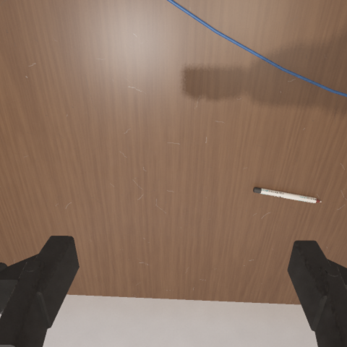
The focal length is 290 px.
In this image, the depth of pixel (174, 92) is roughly 0.330 m.
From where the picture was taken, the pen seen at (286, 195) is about 0.382 m away.
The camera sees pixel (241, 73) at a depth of 0.312 m.
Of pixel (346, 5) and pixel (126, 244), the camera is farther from pixel (126, 244).
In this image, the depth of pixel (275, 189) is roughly 0.386 m.
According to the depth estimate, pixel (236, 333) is 0.531 m from the camera.
